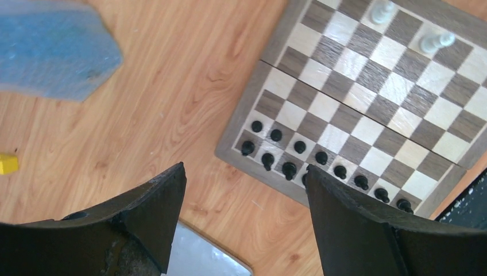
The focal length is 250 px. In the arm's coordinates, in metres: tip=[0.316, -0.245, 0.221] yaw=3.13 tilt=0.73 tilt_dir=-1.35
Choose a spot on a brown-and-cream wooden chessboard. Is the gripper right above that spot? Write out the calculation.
Brown-and-cream wooden chessboard: at (362, 104)
Where the gripper would land: (273, 129)
Error right in the picture ≈ 0.108 m
Error up in the picture ≈ 0.034 m
Picture right, in the arm's axes = (cos(yaw), sin(yaw)) = (cos(3.13), sin(3.13)) = (-1.000, 0.012)
Picture up, in the arm's axes = (-sin(yaw), cos(yaw)) = (-0.012, -1.000)
Move = error right * picture right + error up * picture up = 0.108 * (-1.000, 0.012) + 0.034 * (-0.012, -1.000) = (-0.108, -0.033) m
Goal = tip + move = (0.316, -0.245) + (-0.108, -0.033) = (0.208, -0.278) m
Distance to move = sqrt((-0.108)^2 + (-0.033)^2) = 0.113 m
Lined up (within 0.02 m)? 0.113 >= 0.02, so no
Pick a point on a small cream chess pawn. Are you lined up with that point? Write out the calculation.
Small cream chess pawn: at (433, 42)
Where the gripper would land: (273, 129)
Error right in the picture ≈ 0.165 m
Error up in the picture ≈ 0.100 m
Picture right, in the arm's axes = (cos(yaw), sin(yaw)) = (cos(3.13), sin(3.13)) = (-1.000, 0.012)
Picture up, in the arm's axes = (-sin(yaw), cos(yaw)) = (-0.012, -1.000)
Move = error right * picture right + error up * picture up = 0.165 * (-1.000, 0.012) + 0.100 * (-0.012, -1.000) = (-0.166, -0.098) m
Goal = tip + move = (0.316, -0.245) + (-0.166, -0.098) = (0.150, -0.343) m
Distance to move = sqrt((-0.166)^2 + (-0.098)^2) = 0.193 m
Lined up (within 0.02 m)? 0.193 >= 0.02, so no
